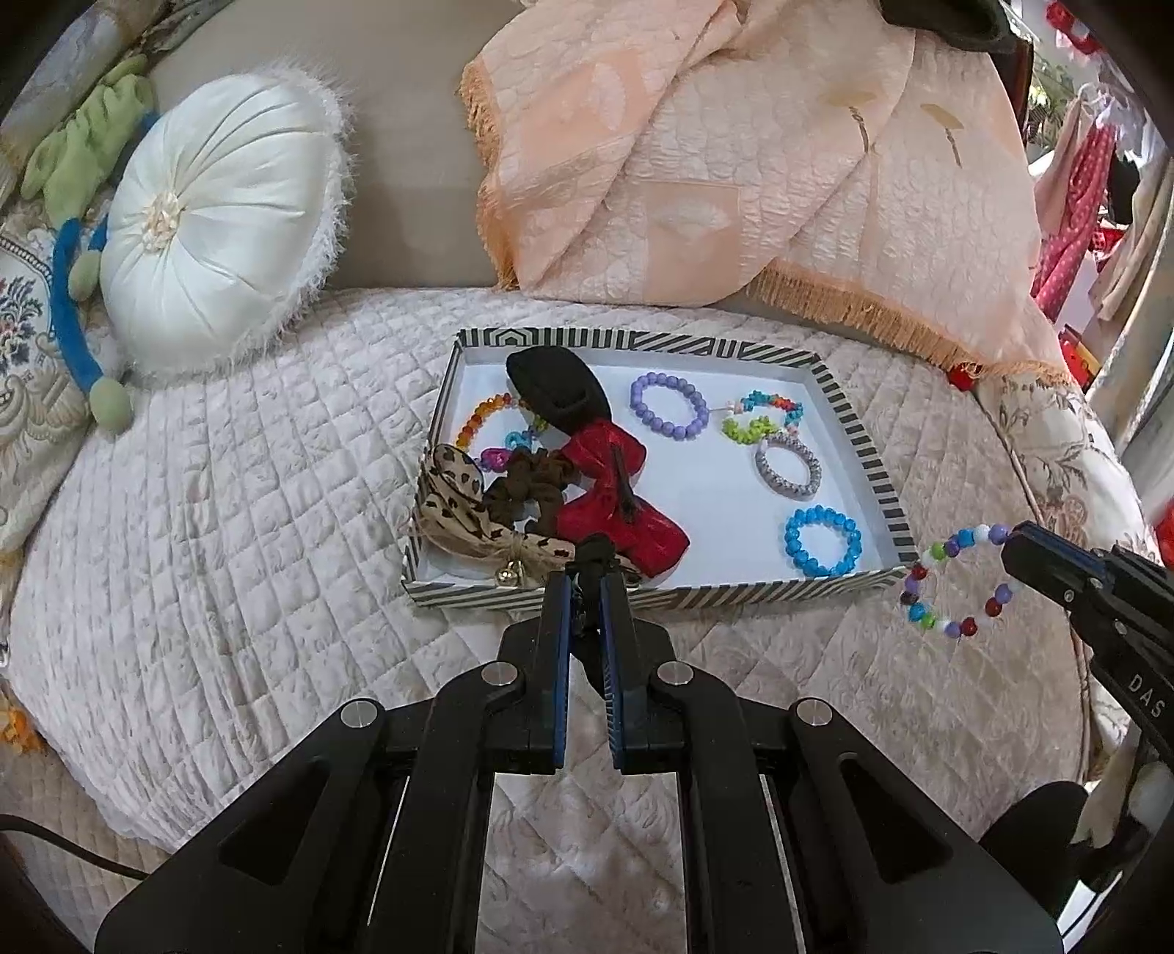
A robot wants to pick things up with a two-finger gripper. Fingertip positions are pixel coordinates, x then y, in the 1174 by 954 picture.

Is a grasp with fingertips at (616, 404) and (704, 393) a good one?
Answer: Yes

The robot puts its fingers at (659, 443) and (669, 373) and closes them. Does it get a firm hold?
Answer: No

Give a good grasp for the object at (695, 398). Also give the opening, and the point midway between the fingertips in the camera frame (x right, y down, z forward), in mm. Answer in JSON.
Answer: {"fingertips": [[628, 426], [705, 390]], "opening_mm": 88, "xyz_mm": [72, -60, 361]}

